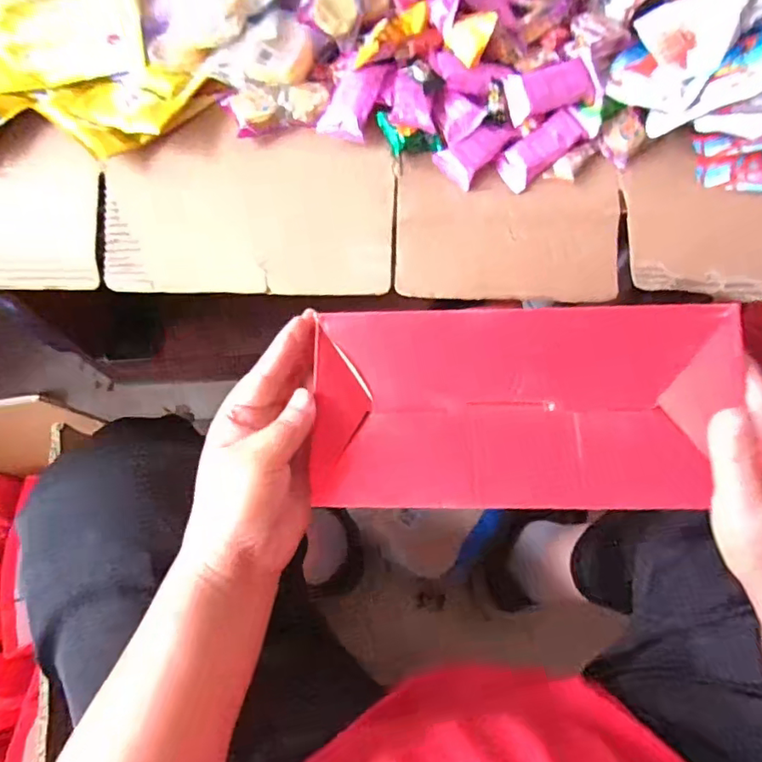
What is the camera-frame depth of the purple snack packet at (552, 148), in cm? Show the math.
Opposite edges: (502, 180), (592, 110)
Real size across the line of sight ~ 11.2 cm
Size in pixels = sqrt((592 - 502)**2 + (180 - 110)**2) = 114 px
Focal length ~ 540 px
Distance = focal length * real size / size in pixels = 540 * 11.2 / 114 = 53.1 cm
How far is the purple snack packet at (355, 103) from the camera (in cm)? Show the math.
Opposite edges: (379, 64), (345, 140)
Real size across the line of sight ~ 8.1 cm
Size in pixels = sqrt((379 - 345)**2 + (140 - 64)**2) = 83 px
Distance = focal length * real size / size in pixels = 540 * 8.1 / 83 = 52.7 cm
